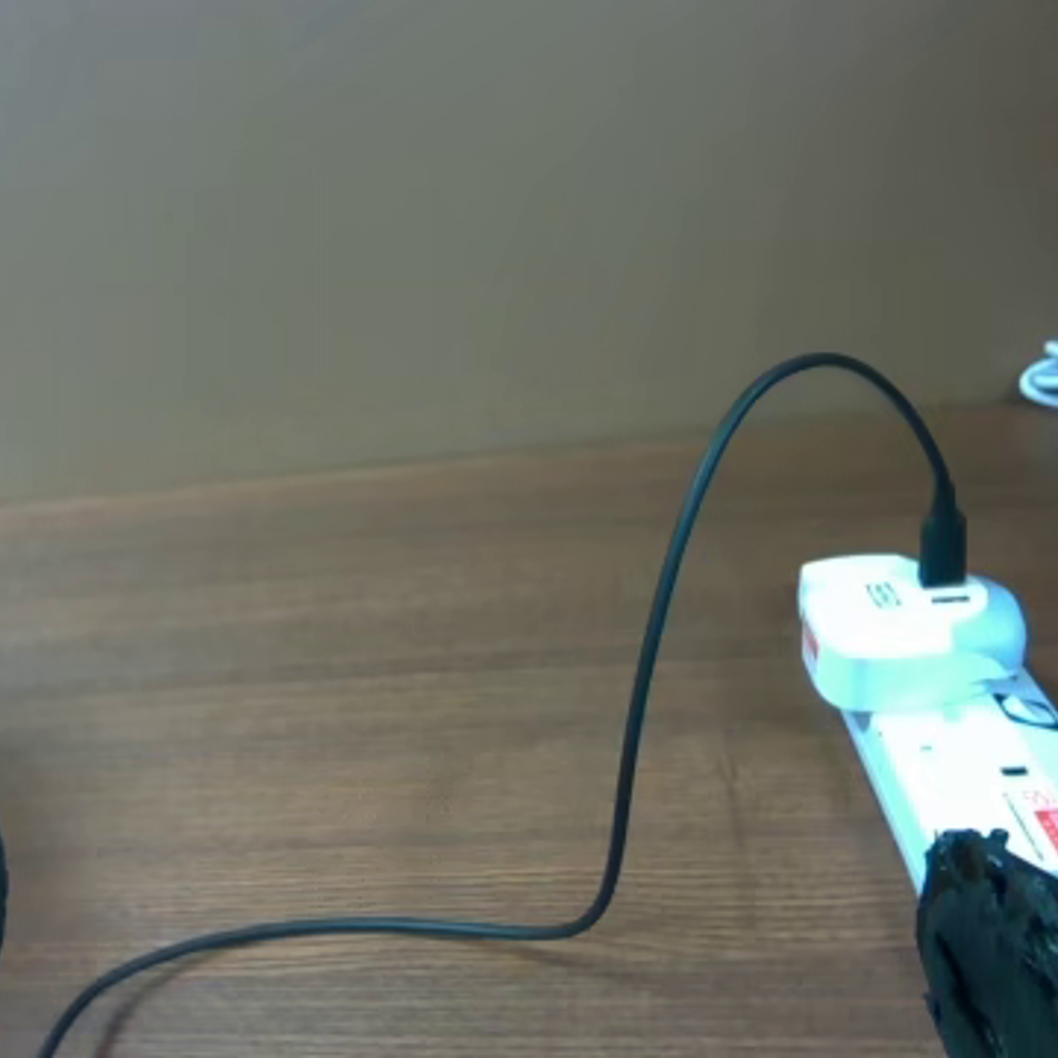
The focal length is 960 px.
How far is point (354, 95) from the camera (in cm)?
53.3
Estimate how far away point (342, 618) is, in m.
0.48
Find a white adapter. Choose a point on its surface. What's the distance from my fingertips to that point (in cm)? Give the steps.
Where the fingertips would meet: at (461, 876), depth ≈ 9.5 cm
White adapter: at (906, 645), depth ≈ 31.8 cm
Ahead = object depth − fingertip depth = 31.8 − 9.5 = 22.3 cm
Right of the fingertips ≈ 14.8 cm
Down from the fingertips ≈ 0.5 cm
Total distance = √(ahead² + right² + down²) = √(22.3² + 14.8² + 0.5²) = 26.8 cm
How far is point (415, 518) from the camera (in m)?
0.57
